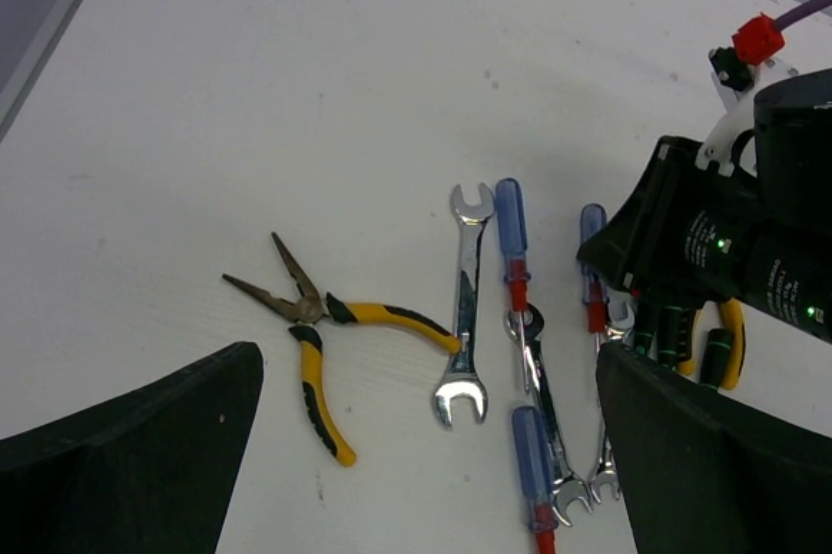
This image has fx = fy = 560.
The pliers at (311,362) stays where it is. Does the blue screwdriver at (533,478) need to be moved left or right to reach it? Answer: left
Picture-wise, does getting the blue screwdriver at (533,478) to the pliers at (311,362) require moving it down or up? Answer: up
The blue screwdriver at (533,478) won't move. To reach it, does the wrench at (464,307) go up or down in the image? Answer: down
Could you check whether the gripper is right or left of the wrench at (464,307) in this image? Answer: left
